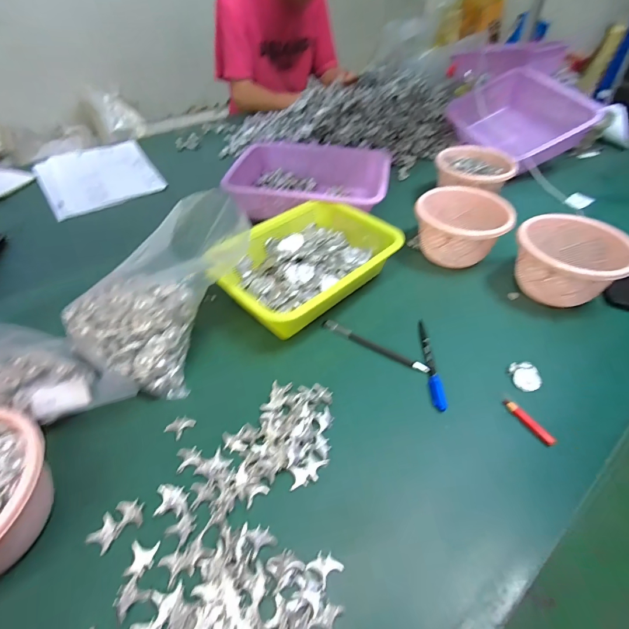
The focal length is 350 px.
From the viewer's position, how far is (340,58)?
2.23m

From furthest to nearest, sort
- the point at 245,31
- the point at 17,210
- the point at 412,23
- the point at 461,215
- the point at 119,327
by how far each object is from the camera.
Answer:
the point at 412,23 > the point at 245,31 > the point at 17,210 > the point at 461,215 > the point at 119,327

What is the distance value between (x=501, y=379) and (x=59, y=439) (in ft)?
1.72

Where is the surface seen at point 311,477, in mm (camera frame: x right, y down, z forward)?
(-3, 166, 362)

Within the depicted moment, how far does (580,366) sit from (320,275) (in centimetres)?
36.7

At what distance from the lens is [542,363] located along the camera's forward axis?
45.0 centimetres

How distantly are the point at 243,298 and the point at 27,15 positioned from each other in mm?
1748

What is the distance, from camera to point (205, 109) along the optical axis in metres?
1.80

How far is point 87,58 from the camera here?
1513mm

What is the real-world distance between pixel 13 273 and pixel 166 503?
1.595ft

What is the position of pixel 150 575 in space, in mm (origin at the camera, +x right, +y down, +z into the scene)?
(-143, 227, 307)

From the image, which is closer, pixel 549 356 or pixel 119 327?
pixel 119 327

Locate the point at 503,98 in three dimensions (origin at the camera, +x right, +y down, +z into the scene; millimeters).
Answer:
(495, -565, 927)

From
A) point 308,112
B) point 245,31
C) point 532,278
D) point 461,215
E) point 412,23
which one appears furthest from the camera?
point 412,23

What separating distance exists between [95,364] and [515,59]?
119.8 cm

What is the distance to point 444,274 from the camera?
593 mm

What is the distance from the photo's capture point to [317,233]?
0.59m

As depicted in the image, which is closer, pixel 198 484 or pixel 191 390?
pixel 198 484

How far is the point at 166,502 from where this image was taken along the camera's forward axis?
0.34m

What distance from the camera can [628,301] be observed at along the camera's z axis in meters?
0.51

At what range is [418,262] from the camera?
0.61m

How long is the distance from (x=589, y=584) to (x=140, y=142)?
5.195 ft
